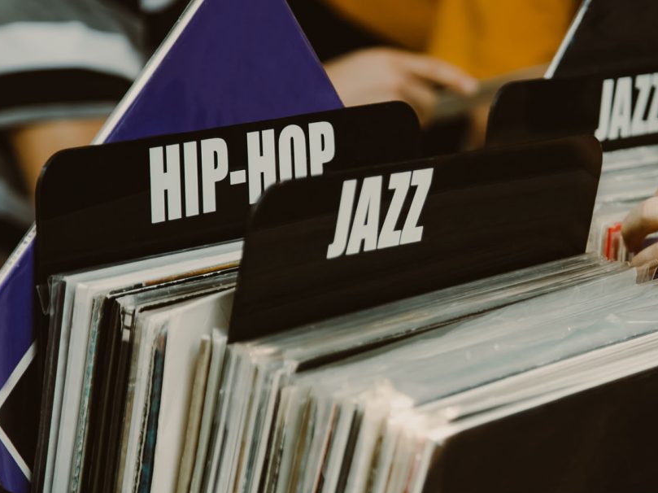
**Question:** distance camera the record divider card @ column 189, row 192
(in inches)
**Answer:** 39.3

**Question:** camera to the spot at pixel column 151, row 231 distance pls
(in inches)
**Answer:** 38.9

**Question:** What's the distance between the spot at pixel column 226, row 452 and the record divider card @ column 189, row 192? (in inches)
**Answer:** 7.1

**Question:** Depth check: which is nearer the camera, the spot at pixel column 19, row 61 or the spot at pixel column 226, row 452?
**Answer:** spot at pixel column 226, row 452

